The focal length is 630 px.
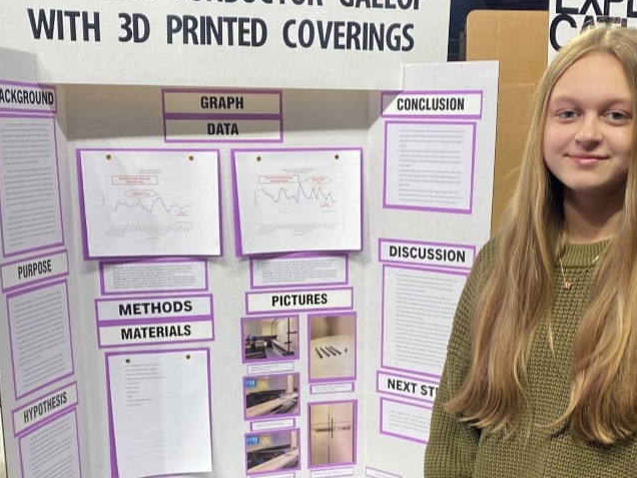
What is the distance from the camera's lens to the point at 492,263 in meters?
1.06

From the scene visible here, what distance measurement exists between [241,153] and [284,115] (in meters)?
0.13

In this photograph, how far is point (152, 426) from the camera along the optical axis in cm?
147

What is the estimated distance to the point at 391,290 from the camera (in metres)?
1.48

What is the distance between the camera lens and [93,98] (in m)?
1.35

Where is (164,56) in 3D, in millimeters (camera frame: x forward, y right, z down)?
(1271, -309, -367)

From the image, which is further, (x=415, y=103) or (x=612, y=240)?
(x=415, y=103)

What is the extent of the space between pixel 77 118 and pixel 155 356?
55 centimetres

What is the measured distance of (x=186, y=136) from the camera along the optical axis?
1404 mm

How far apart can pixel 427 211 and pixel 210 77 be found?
21.6 inches

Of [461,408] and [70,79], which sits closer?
[461,408]

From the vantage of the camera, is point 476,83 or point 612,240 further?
point 476,83

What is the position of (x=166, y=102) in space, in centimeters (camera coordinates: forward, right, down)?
(139, -33, -30)

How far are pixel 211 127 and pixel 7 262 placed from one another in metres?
0.50

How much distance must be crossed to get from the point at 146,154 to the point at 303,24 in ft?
1.45

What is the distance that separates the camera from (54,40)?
1236 mm

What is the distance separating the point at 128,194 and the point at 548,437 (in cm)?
97

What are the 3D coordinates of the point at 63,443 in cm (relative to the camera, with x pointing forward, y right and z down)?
(135, -54, 43)

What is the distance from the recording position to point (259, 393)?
1530mm

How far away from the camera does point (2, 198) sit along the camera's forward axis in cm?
116

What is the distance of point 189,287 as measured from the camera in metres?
1.45
